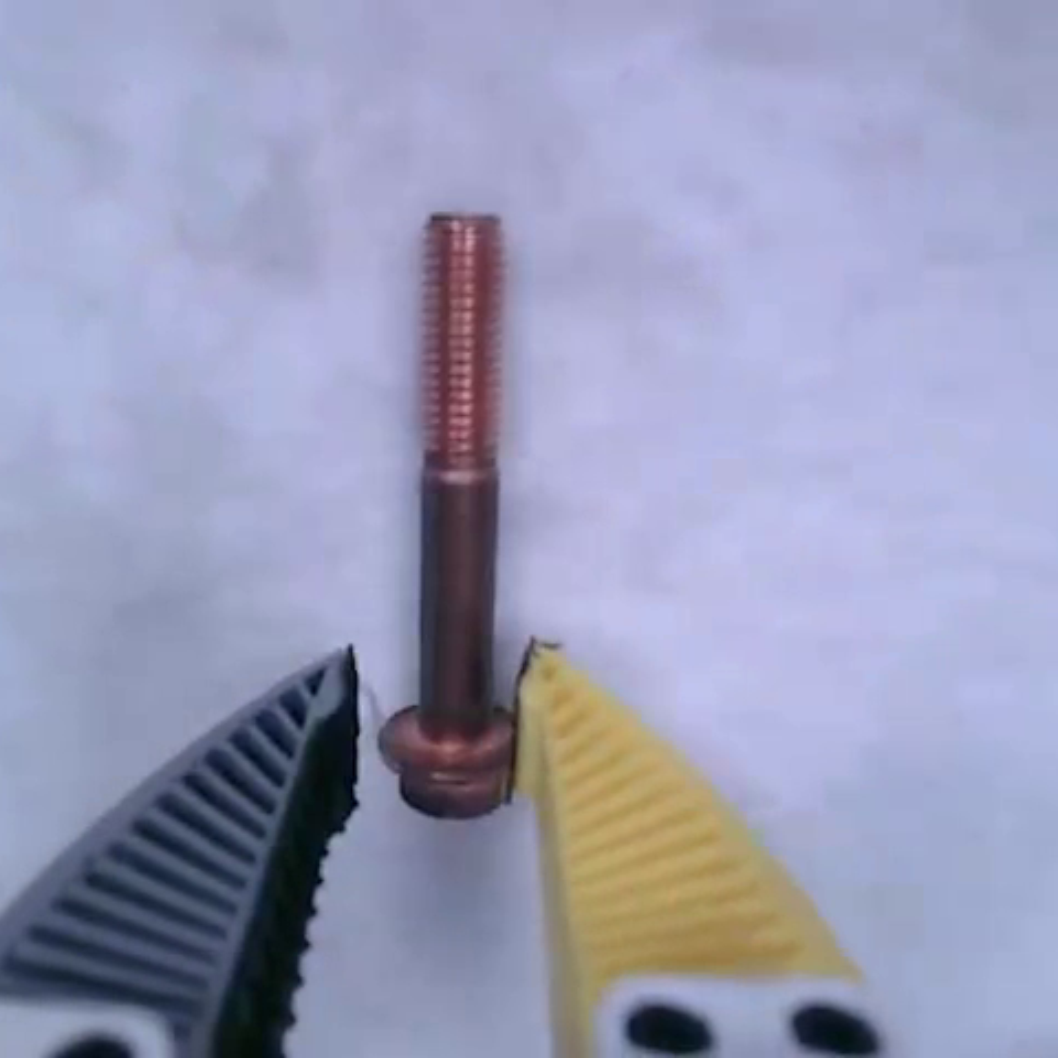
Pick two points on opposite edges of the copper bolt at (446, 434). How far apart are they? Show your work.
Real span ~ 7.3 cm
Endpoints: (446, 214), (446, 816)
Span in pixels = 816 - 214 = 602 px
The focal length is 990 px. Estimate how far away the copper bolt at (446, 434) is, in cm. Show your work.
Distance from the camera = focal length * real span / span in pixels = 990 * 7.3 / 602 = 12.0 cm
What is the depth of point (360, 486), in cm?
13.3
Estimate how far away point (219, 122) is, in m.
0.119
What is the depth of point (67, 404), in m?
0.135
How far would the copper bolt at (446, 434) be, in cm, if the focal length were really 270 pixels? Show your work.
Distance from the camera = focal length * real span / span in pixels = 270 * 7.3 / 602 = 3.3 cm
